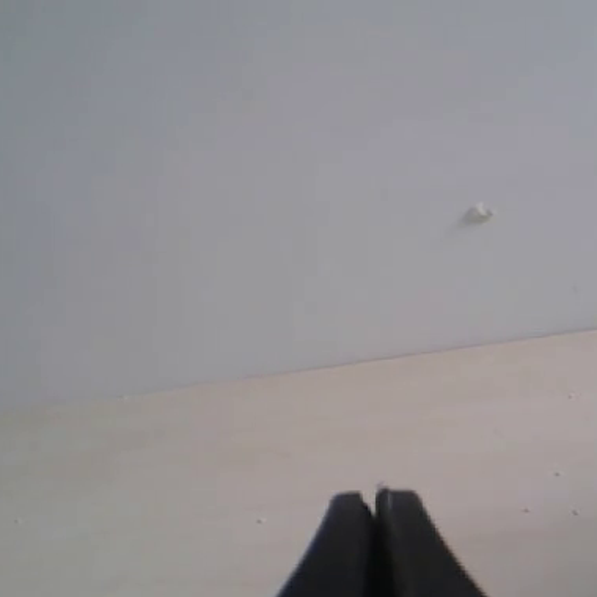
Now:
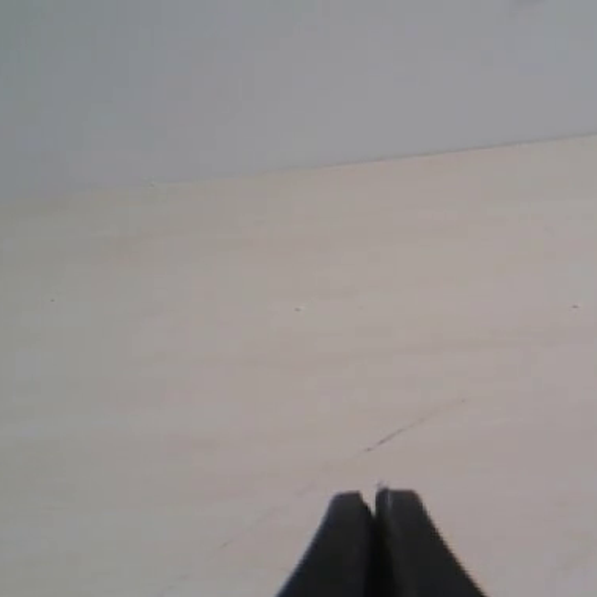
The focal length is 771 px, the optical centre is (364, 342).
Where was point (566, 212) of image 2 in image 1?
[512, 415]
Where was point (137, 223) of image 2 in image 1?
[103, 438]
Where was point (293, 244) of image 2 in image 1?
[254, 454]
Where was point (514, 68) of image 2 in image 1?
[455, 284]
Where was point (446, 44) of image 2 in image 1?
[393, 266]
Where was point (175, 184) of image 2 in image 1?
[142, 397]
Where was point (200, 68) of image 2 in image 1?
[168, 293]
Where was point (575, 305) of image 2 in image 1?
[525, 510]
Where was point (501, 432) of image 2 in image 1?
out of view
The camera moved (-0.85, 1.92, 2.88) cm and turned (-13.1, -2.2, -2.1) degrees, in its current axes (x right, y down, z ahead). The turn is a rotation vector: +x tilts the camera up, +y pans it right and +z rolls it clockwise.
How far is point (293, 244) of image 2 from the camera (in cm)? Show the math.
Same point in image 1: (254, 454)
Lens distortion: small
Corrected for the turn = (254, 454) rotated by (13.1, 2.2, 2.1) degrees = (284, 273)
Parallax in y = 273 − 244 = 29 px
Pixels from centre = 273 − 342 = -69 px
Depth = (focal length × move down − pixels from centre × move ahead) ÷ parallax = (771 × 1.92 − (-69) × 2.88) ÷ 29 = (1480.32 − (-198.72)) ÷ 29 = 1679.04 ÷ 29 = 57.9 cm
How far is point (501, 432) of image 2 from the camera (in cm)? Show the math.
Same point in image 1: out of view, so can't triangulate
Estimated depth ≈ 38.6 cm
